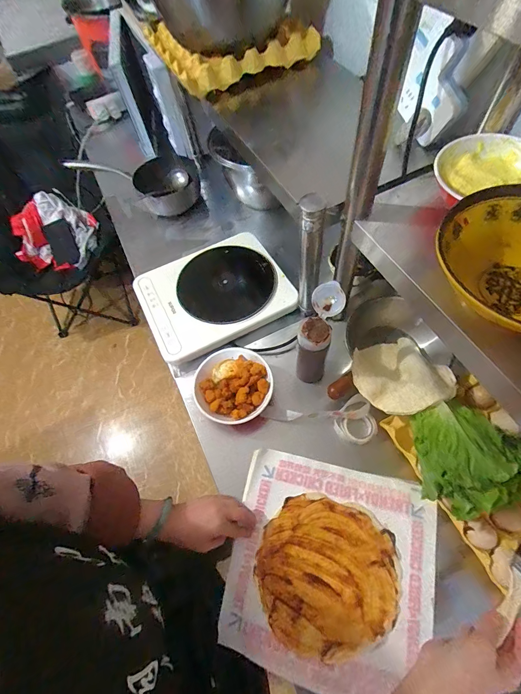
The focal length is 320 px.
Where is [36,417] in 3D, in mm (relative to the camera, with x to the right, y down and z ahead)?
(-962, 306, 1380)

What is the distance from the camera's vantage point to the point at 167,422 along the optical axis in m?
1.330

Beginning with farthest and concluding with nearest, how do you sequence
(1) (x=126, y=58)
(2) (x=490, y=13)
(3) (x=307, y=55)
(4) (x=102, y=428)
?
(4) (x=102, y=428) → (1) (x=126, y=58) → (3) (x=307, y=55) → (2) (x=490, y=13)

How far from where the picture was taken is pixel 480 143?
17.15 inches

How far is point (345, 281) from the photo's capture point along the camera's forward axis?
1.870 ft

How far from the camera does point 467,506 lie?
0.409 m

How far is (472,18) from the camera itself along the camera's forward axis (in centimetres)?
38.6

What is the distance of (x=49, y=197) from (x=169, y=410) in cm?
100.5

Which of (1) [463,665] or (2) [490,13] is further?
(2) [490,13]

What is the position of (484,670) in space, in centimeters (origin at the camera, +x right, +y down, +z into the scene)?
(22.5, 32.5, 32.2)

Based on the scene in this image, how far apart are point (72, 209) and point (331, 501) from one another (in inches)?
58.67

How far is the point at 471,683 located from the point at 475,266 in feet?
1.420

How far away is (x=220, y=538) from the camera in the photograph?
46.0cm

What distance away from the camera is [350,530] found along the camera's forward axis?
489 millimetres

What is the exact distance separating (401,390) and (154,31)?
93.0 cm

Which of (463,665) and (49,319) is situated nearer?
(463,665)

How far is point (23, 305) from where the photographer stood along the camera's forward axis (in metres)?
1.607

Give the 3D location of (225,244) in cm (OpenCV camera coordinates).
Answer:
(-8.1, -23.5, 73.7)

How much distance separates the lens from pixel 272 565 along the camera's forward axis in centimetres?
47.7

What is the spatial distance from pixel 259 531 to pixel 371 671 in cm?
21.4

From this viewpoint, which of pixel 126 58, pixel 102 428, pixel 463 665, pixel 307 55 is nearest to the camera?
pixel 463 665

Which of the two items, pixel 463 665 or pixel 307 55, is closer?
pixel 463 665

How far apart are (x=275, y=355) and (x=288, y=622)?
41.8cm
